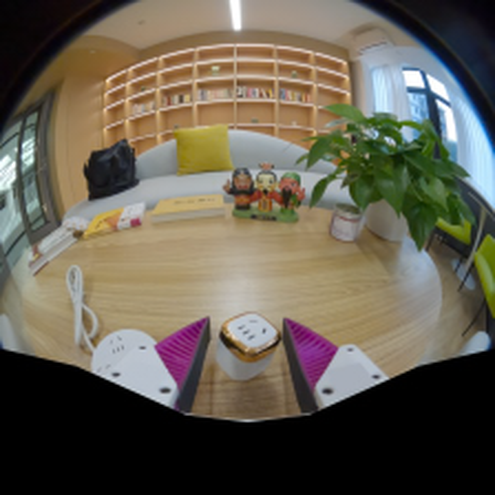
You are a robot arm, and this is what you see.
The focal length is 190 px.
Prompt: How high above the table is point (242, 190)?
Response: roughly 2.8 in

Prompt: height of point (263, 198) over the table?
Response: roughly 2.0 in

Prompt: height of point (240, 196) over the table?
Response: roughly 2.2 in

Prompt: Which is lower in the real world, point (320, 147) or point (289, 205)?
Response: point (289, 205)

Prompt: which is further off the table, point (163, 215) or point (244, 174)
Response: point (244, 174)

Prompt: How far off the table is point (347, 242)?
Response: roughly 0.0 in

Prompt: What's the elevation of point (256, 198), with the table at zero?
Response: roughly 1.9 in

